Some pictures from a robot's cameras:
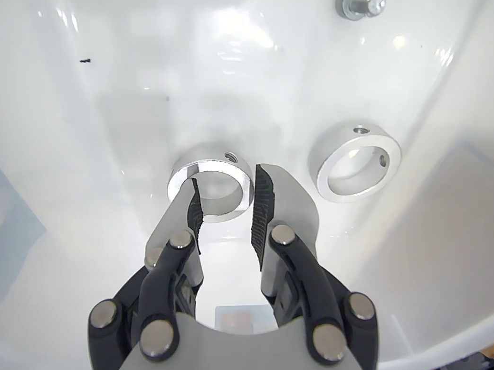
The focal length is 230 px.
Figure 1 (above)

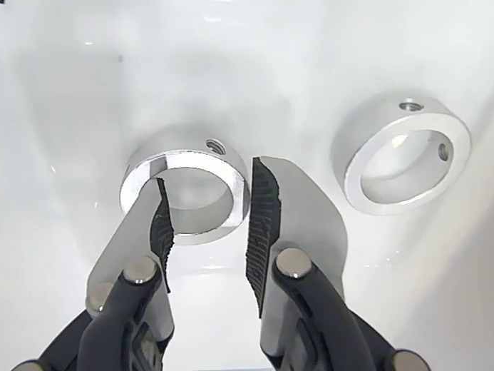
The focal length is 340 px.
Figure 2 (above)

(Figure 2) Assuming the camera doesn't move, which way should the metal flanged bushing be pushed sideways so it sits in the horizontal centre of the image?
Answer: left
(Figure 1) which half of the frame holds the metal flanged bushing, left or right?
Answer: right
